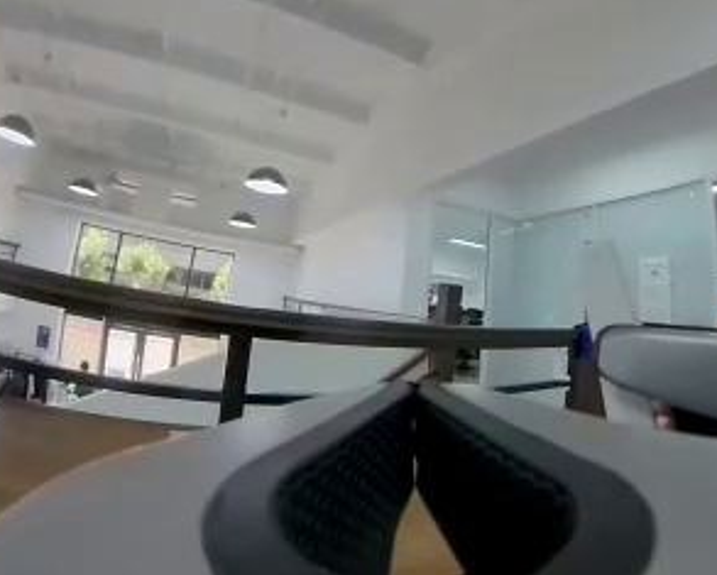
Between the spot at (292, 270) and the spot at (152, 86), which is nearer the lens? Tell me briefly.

the spot at (152, 86)

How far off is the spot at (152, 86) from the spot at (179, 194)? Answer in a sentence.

I get 2.18 metres.

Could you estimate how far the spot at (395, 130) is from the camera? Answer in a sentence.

It's about 4.08 metres away.

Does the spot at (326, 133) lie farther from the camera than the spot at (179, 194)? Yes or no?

No

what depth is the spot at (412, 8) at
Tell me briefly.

Close to 2.79 metres.

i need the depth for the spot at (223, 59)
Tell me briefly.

3.98 metres or so.

